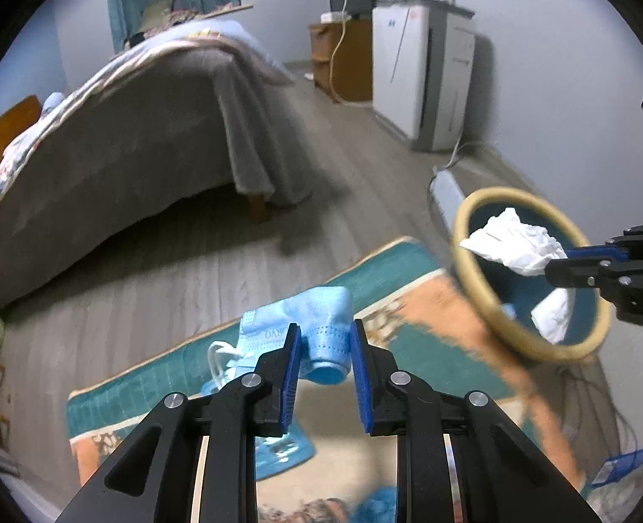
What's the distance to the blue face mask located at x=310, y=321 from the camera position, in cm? 13.4 cm
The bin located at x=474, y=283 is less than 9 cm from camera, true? No
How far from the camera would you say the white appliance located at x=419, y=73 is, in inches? 24.9 in
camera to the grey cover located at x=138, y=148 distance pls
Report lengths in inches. 16.5 in
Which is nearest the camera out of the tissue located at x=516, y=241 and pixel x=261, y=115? The tissue located at x=516, y=241
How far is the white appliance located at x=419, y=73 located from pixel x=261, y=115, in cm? 56.1 cm
